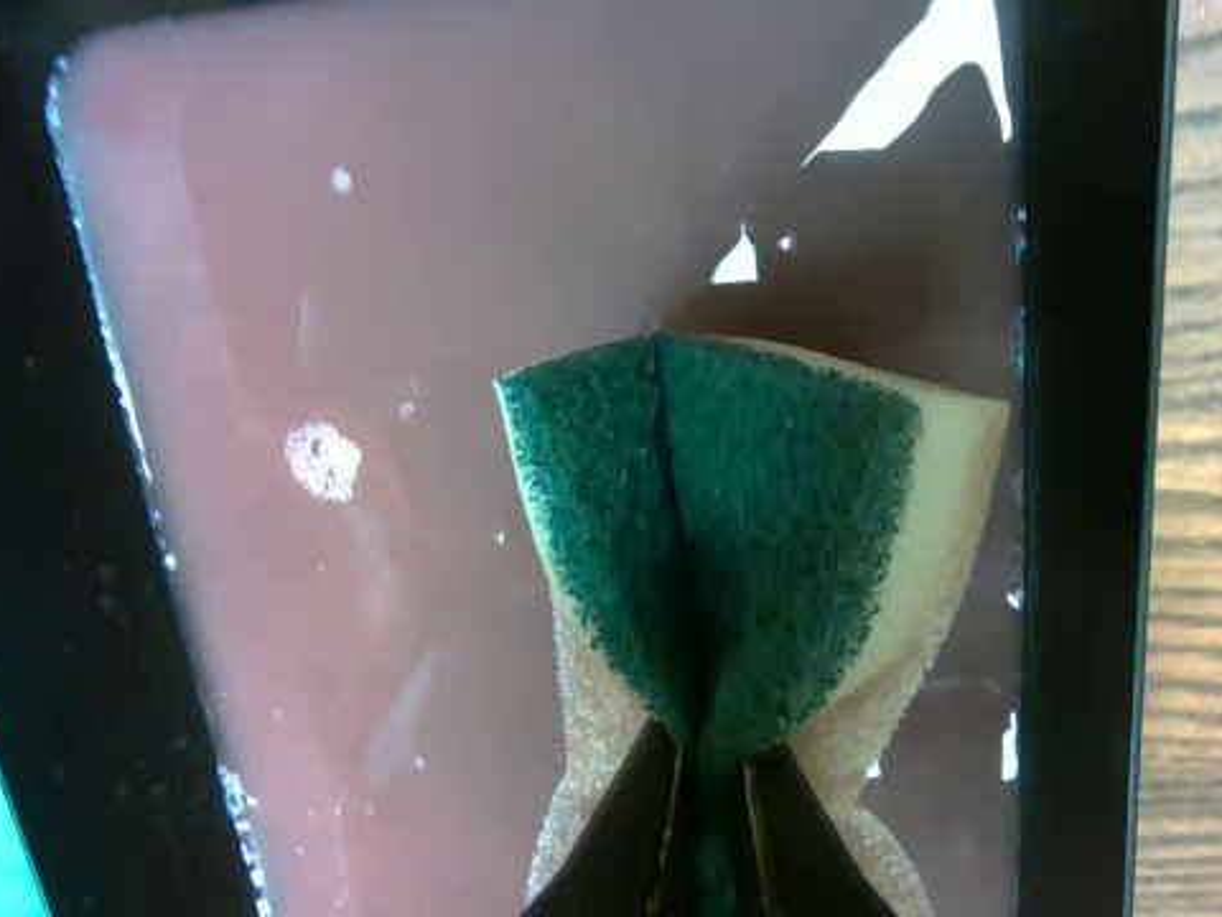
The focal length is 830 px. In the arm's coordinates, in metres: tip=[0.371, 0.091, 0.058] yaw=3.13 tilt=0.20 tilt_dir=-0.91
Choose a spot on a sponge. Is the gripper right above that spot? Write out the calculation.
Sponge: pixel (757, 475)
Going straight down, the gripper lands at: (706, 758)
Offset right in the picture ≈ 0.004 m
Offset up in the picture ≈ 0.029 m
Picture right, in the arm's axes = (cos(yaw), sin(yaw)) = (cos(3.13), sin(3.13)) = (-1.000, 0.012)
Picture up, in the arm's axes = (-sin(yaw), cos(yaw)) = (-0.012, -1.000)
Move = offset right · picture right + offset up · picture up = 0.004 · (-1.000, 0.012) + 0.029 · (-0.012, -1.000) = (-0.004, -0.029) m
Goal = tip + move = (0.371, 0.091) + (-0.004, -0.029) = (0.367, 0.062) m
Distance to move = √((-0.004)² + (-0.029)²) = 0.029 m
Lined up (within 0.02 m)? 0.029 ≥ 0.02, so no
